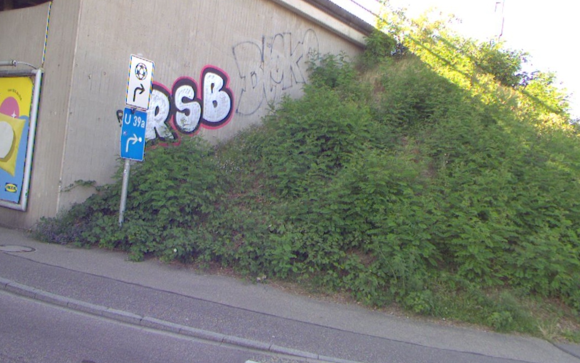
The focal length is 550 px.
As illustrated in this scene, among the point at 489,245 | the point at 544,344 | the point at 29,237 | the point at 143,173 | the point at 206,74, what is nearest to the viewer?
the point at 544,344

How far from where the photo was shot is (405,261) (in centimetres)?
790

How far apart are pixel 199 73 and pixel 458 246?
688cm

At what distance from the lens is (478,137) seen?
11.3 m

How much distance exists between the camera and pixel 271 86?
14753 mm

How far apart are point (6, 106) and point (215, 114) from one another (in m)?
4.74

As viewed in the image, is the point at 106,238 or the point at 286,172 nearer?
the point at 106,238

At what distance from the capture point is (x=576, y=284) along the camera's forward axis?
8.86 meters

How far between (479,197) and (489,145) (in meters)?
1.90

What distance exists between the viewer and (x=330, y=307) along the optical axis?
25.5 feet

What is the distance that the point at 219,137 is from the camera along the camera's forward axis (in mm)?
13356

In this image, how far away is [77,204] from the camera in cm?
1022

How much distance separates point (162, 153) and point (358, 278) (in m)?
4.48

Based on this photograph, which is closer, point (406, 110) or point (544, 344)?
point (544, 344)

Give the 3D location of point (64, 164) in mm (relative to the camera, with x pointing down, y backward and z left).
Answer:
(-312, -9999, 4314)

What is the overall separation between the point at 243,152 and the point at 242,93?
1.92 metres

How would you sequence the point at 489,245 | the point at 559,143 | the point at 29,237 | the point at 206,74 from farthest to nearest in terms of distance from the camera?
the point at 206,74
the point at 559,143
the point at 29,237
the point at 489,245

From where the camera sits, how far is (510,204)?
10.0 m

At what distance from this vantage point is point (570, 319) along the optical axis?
27.8ft

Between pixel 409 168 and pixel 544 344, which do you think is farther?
pixel 409 168

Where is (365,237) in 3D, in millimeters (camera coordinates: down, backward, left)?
(879, -9311, -1204)

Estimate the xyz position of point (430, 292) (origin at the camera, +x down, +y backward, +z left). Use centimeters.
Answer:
(157, -845, -203)

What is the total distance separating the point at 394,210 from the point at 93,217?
18.5 ft
